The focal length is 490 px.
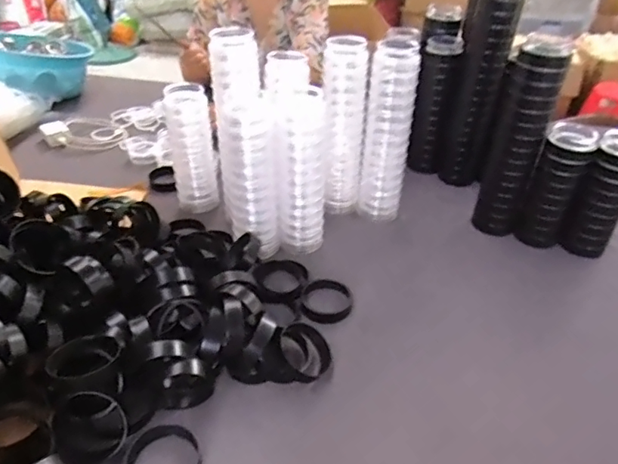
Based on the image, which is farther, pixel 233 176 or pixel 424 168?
pixel 424 168

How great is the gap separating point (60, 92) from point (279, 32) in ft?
1.817

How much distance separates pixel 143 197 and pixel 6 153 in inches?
9.05

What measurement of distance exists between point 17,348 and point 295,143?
0.390 meters

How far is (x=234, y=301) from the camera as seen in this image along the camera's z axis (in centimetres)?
53.6

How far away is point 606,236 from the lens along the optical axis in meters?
0.732

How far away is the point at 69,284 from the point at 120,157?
0.476 m

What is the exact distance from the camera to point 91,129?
105.8 cm

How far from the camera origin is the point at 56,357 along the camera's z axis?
0.477 m

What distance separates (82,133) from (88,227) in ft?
1.578

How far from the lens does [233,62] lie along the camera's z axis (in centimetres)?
66.7

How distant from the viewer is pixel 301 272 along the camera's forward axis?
26.96 inches

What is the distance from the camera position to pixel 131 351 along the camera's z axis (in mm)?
521

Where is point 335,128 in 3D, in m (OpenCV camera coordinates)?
(0.040, -0.160, 0.747)

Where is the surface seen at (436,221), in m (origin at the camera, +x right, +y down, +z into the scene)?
(0.217, -0.017, 0.830)

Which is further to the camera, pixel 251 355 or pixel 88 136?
pixel 88 136

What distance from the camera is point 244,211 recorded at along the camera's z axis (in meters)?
0.692

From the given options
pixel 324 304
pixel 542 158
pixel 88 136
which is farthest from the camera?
pixel 88 136

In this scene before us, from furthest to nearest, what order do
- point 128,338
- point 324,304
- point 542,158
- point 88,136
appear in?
point 88,136 → point 542,158 → point 324,304 → point 128,338

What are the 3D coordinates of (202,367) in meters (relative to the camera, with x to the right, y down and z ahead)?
(-0.110, 0.139, 0.499)

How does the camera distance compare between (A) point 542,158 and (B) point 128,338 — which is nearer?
(B) point 128,338

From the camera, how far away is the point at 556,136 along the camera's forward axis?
69.1 centimetres

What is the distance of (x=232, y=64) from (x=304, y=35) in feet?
1.736
